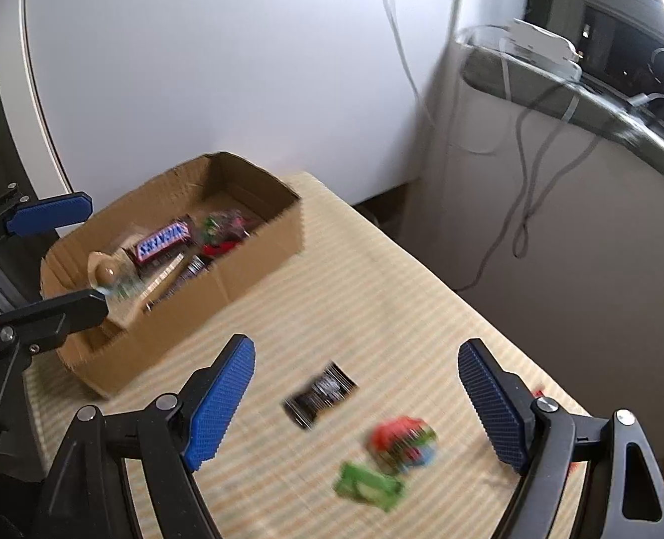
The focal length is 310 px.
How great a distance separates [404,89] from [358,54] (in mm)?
128

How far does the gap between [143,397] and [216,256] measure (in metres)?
0.147

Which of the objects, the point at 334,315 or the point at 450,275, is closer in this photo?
the point at 334,315

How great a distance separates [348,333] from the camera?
256mm

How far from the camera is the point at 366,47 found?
1.185 ft

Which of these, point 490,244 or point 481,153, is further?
point 490,244

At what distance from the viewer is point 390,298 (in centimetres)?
27.9

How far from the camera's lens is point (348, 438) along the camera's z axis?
0.198 metres

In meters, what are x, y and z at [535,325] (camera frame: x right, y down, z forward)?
(0.420, 0.121, 0.530)

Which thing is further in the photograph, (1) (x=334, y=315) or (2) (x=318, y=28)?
(2) (x=318, y=28)

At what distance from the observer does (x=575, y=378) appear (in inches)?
18.54

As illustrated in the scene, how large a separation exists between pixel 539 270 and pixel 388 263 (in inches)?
14.74

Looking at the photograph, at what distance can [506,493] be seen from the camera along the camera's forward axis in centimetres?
15.6

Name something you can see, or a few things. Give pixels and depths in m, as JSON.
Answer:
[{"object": "striped tablecloth", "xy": [332, 303], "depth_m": 0.276}, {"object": "cardboard box", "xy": [252, 263], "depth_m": 0.261}, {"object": "white panel", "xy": [202, 69], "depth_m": 0.265}]

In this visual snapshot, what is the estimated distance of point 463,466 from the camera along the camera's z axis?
17.7 cm

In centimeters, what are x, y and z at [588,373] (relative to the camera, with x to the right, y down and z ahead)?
(52.1, 22.5, 43.9)

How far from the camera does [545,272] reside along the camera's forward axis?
469 millimetres

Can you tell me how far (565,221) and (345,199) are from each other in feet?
1.321
